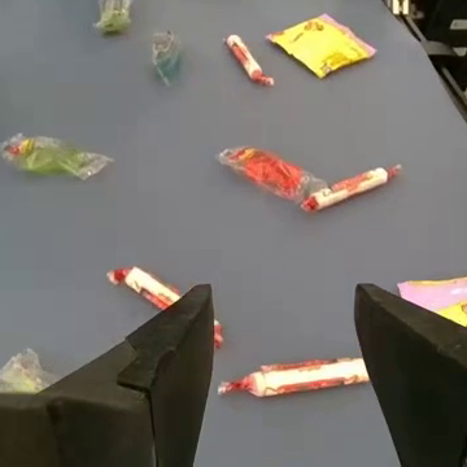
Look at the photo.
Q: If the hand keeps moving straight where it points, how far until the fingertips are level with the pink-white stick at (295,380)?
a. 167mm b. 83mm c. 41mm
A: b.
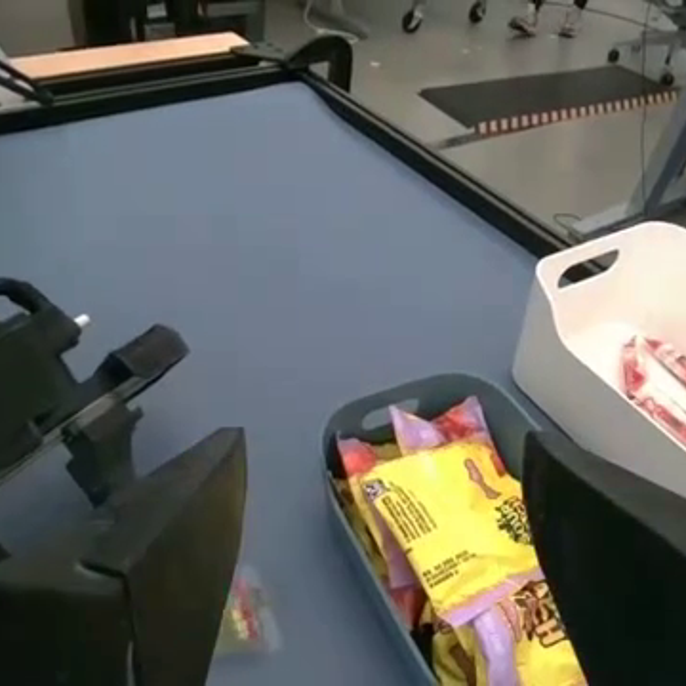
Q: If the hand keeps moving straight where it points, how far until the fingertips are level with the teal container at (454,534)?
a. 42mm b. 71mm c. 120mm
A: c.
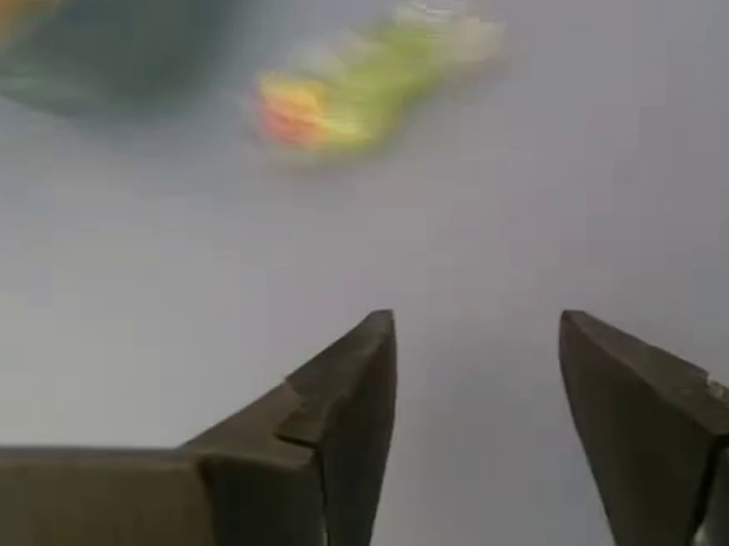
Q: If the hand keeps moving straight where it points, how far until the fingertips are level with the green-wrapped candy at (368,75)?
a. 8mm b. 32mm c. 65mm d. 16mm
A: c.
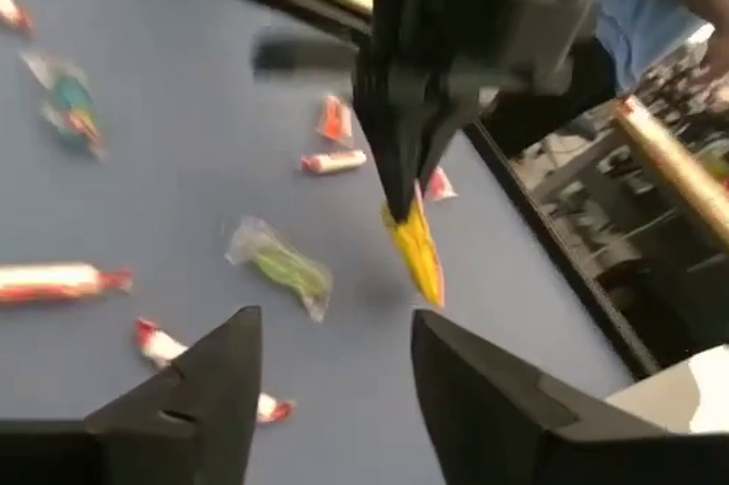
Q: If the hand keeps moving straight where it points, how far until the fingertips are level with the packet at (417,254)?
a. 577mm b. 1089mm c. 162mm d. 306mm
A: c.
